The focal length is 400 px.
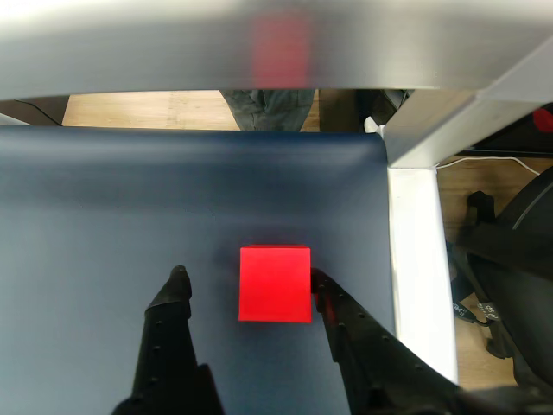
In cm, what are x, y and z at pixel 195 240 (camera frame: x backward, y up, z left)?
(-20.1, -2.3, 3.8)

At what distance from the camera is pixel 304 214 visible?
0.20 meters

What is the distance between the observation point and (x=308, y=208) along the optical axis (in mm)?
203

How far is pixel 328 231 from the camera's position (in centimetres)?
20.1

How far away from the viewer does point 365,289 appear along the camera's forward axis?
19.4 centimetres

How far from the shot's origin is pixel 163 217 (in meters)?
0.20

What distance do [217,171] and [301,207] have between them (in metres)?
0.05

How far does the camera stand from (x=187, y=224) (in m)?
0.20

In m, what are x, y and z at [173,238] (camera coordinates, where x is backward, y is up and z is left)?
(-0.201, -0.022, 0.050)

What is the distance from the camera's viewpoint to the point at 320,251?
0.650 feet

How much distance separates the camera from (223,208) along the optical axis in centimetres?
20.4

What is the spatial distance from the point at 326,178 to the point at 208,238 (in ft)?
0.23

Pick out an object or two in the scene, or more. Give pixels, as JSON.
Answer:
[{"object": "red cube", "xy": [275, 284]}]
